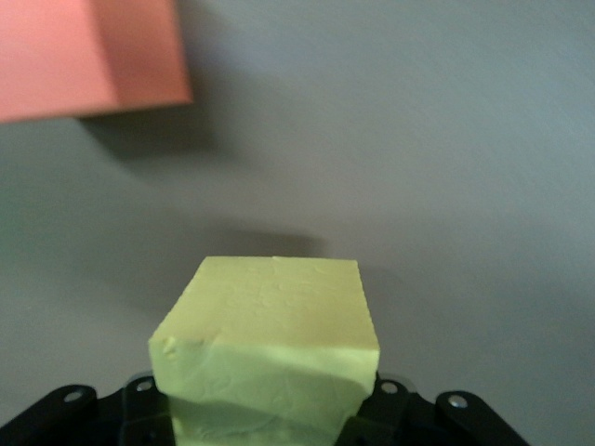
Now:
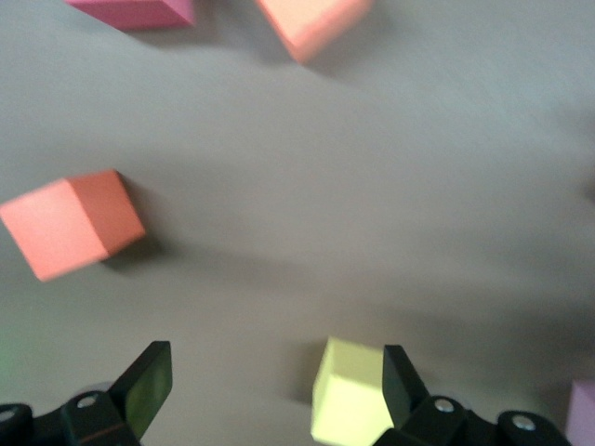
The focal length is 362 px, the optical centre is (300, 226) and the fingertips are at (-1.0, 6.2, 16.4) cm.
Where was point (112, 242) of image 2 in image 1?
[131, 94]
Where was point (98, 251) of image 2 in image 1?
[99, 97]
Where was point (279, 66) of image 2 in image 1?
out of view
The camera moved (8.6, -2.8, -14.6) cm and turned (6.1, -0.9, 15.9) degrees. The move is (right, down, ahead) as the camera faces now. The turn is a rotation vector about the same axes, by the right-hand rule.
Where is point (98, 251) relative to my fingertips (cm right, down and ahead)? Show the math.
In image 1: (99, 97)
Lens distortion: small
With the camera's turn undone = (99, 97) rotated by (-6.1, 0.9, -15.9) degrees = (89, 196)
Parallax in y = 196 − 251 = -55 px
Pixels from centre = 196 − 226 = -30 px
Depth = (focal length × move down − pixels from centre × move ahead) / parallax = (362 × (-2.8) − (-30) × (-14.6)) / (-55) = (-1013.6 − 438) / (-55) = -1451.6 / (-55) = 26.4 cm
Right of the camera ≈ -14.9 cm
Down from the camera ≈ 1.8 cm
Offset = (right, down, depth) − fingertips = (-14.9, 1.8, 26.4) − (-1.0, 6.2, 16.4) = (-13.9, -4.4, 10.0) cm
Between the fingers? no
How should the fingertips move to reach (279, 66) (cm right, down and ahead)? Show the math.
In image 1: out of view, so can't triangulate
Estimated depth ≈ 27.1 cm
Right of the camera = (x − centre x) × depth / focal length = (279 − 300) × 27.1 / 362 = -1.6 cm
Down from the camera = (y − centre y) × depth / focal length = (66 − 226) × 27.1 / 362 = -12.0 cm
Offset = (right, down, depth) − fingertips = (-1.6, -12.0, 27.1) − (-1.0, 6.2, 16.4) = (-0.6, -18.2, 10.7) cm
Between the fingers? no
